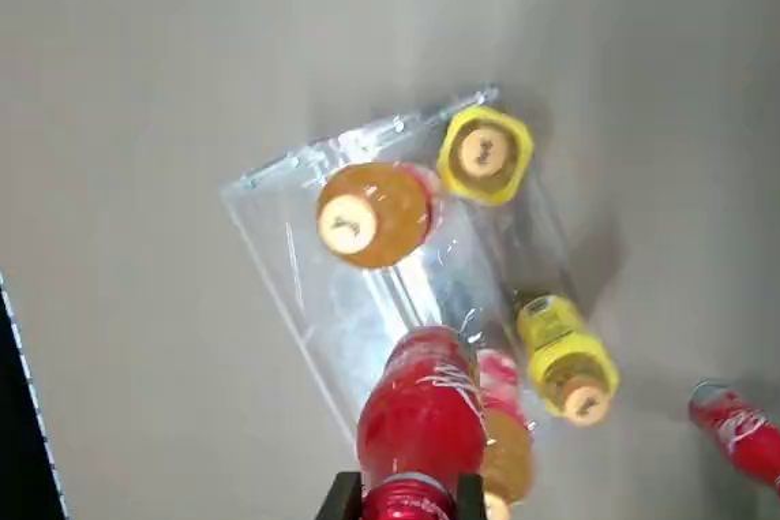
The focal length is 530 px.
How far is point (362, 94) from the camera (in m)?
0.529
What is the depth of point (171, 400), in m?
0.646
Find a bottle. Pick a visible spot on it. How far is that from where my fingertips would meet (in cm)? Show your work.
Where the fingertips would meet: at (410, 500), depth ≈ 15.6 cm
Bottle: at (423, 437), depth ≈ 17.2 cm
Ahead = object depth − fingertip depth = 17.2 − 15.6 = 1.6 cm
Right of the fingertips ≈ 0.3 cm
Down from the fingertips ≈ -1.5 cm
Distance = √(ahead² + right² + down²) = √(1.6² + 0.3² + (-1.5)²) = 2.2 cm
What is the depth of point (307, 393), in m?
0.626
